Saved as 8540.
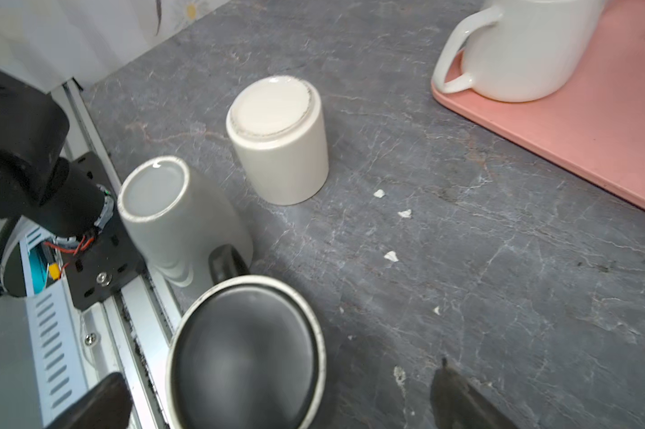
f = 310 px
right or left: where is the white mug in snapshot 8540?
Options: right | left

right

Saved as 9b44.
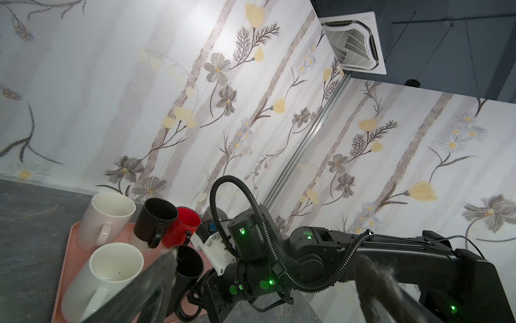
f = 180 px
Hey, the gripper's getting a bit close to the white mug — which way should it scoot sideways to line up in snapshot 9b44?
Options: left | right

left

